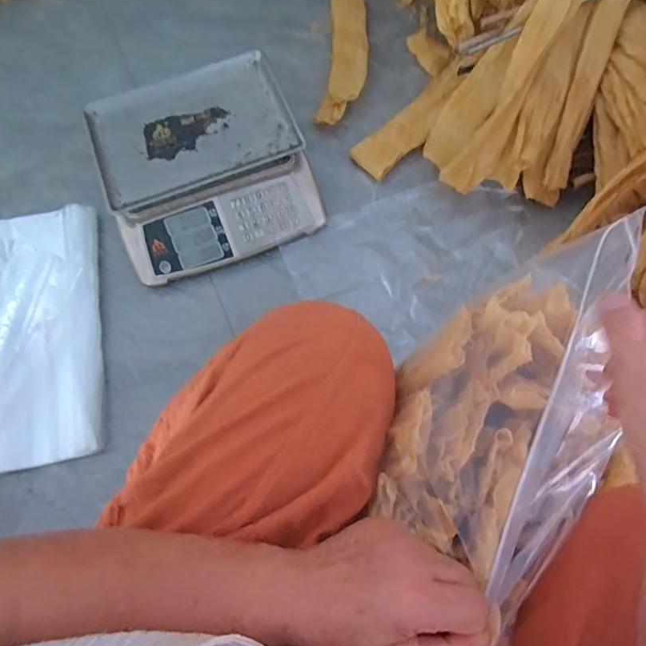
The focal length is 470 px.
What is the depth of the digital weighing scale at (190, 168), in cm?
83.7
